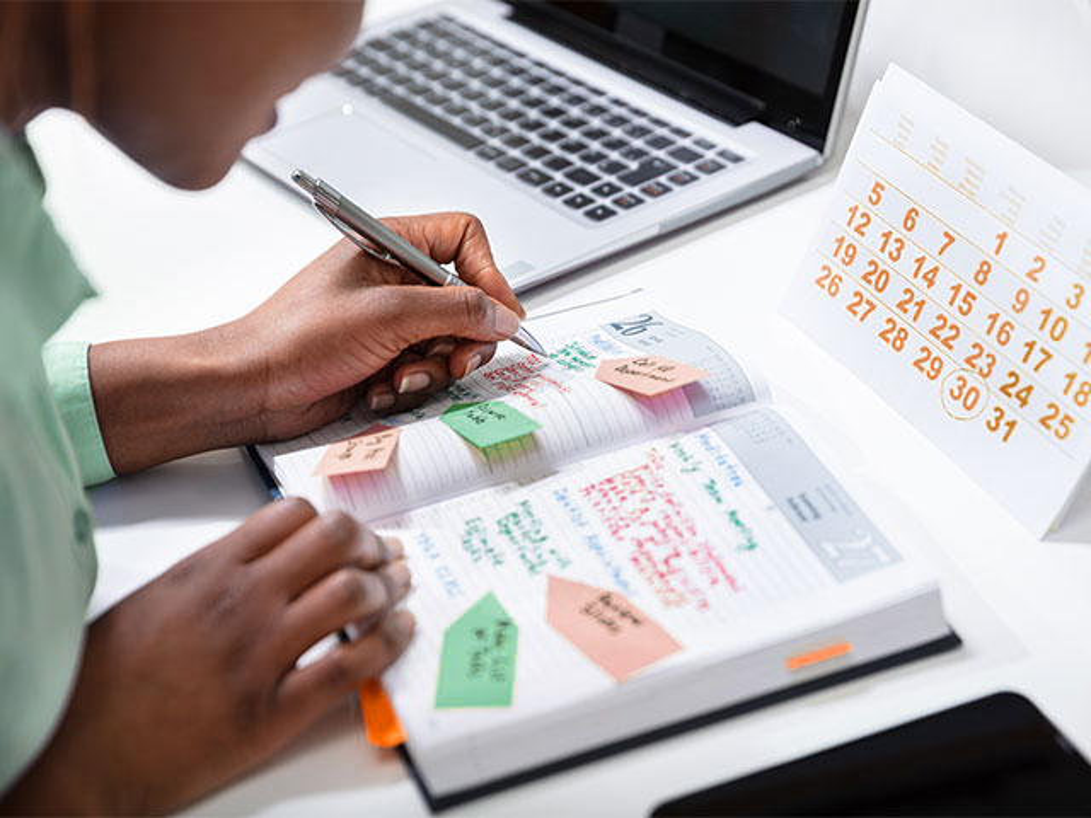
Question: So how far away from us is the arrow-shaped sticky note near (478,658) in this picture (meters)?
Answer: 0.625 meters

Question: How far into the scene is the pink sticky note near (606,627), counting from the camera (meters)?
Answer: 0.631 meters

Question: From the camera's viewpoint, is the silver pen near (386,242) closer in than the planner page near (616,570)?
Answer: No

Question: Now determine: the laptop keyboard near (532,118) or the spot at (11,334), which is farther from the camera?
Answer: The laptop keyboard near (532,118)

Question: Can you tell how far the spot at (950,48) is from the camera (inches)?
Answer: 35.9 inches

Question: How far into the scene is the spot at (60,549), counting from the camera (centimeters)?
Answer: 61.6 centimeters

